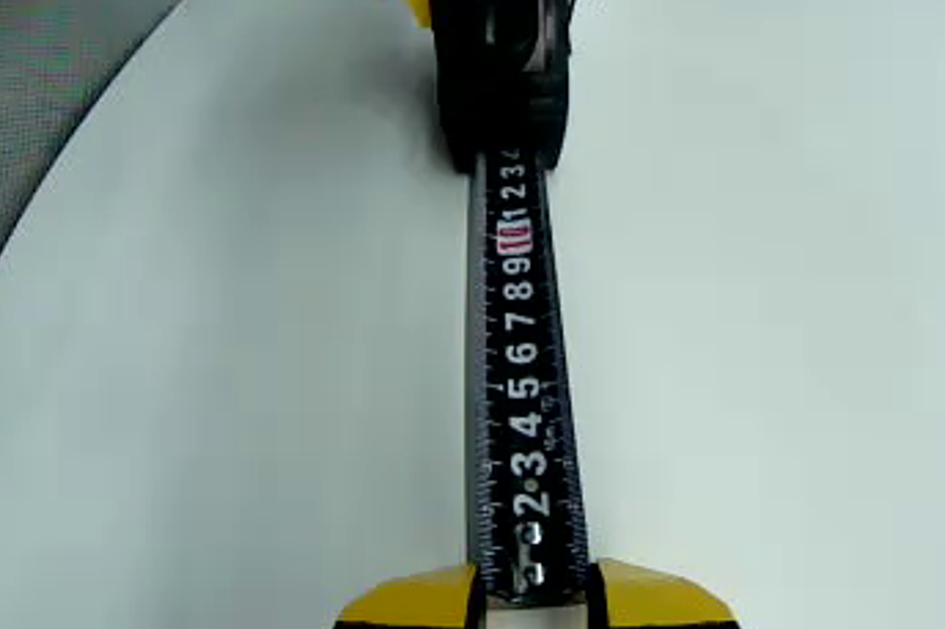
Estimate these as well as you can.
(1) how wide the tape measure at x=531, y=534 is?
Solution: 23 mm
